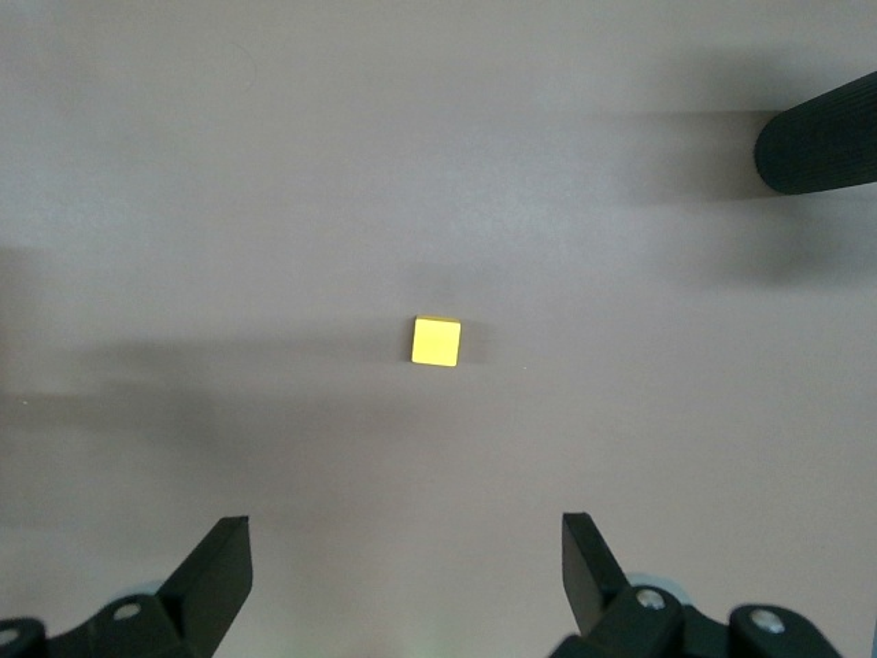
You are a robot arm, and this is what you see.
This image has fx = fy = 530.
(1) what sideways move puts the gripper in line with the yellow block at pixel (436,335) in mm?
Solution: 9 mm to the right.
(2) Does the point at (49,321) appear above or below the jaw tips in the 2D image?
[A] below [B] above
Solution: B
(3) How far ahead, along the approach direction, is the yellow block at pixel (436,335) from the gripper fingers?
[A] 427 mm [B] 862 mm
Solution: A
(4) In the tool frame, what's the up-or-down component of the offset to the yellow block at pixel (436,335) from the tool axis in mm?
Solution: 6 mm up.
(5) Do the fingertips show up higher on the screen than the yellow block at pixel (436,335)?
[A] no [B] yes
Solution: A
